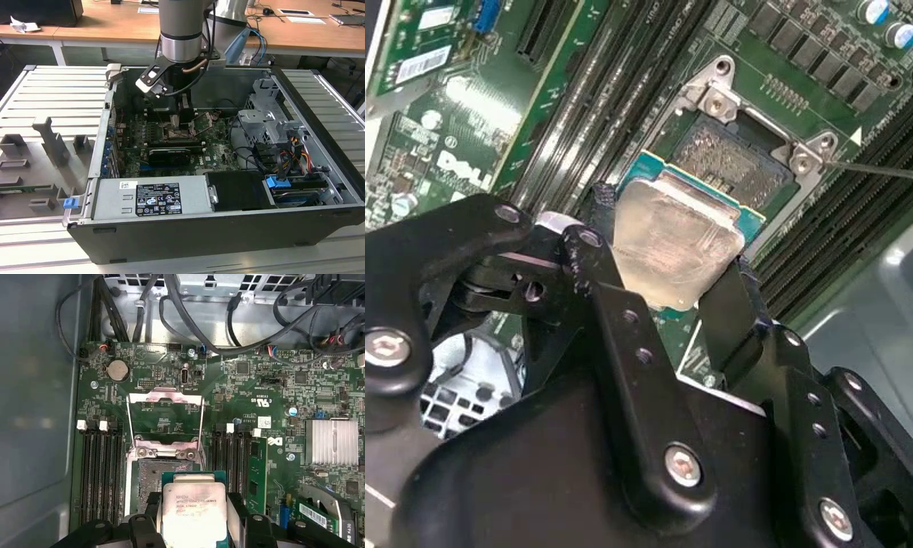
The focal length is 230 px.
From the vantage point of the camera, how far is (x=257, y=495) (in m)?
0.194

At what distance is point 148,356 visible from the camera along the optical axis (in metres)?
0.225

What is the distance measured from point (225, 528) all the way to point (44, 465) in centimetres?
14.4

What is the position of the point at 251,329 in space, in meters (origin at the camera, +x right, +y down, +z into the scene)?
(0.075, -0.090, 0.241)

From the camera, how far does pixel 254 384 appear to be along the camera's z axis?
0.736 ft

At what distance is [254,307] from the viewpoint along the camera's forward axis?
243mm

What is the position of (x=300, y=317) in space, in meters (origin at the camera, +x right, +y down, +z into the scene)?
(0.111, -0.088, 0.207)

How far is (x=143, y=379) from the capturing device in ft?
0.735

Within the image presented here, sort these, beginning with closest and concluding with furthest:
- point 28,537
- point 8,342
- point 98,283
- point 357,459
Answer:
point 8,342, point 28,537, point 357,459, point 98,283

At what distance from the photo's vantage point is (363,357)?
220mm

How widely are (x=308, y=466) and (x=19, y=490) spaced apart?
9.57 inches

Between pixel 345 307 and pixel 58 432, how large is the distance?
1.012ft

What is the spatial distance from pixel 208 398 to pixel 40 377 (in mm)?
144

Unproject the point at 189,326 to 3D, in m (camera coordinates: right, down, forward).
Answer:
(0.007, -0.069, 0.179)

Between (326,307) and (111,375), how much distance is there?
0.754ft

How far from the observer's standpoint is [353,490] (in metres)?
0.218

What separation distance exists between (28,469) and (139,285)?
7.85 inches

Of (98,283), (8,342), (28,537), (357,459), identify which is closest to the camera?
(8,342)

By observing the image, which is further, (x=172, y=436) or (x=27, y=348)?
(x=172, y=436)

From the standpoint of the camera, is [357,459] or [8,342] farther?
[357,459]

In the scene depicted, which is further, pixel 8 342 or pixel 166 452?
pixel 166 452

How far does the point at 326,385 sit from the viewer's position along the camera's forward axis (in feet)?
0.735

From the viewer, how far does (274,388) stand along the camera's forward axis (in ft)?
0.734
